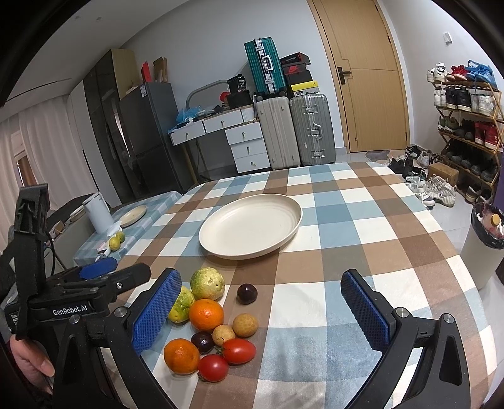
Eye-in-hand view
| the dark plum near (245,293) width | 1.0 inches |
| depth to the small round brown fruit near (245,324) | 7.2 inches |
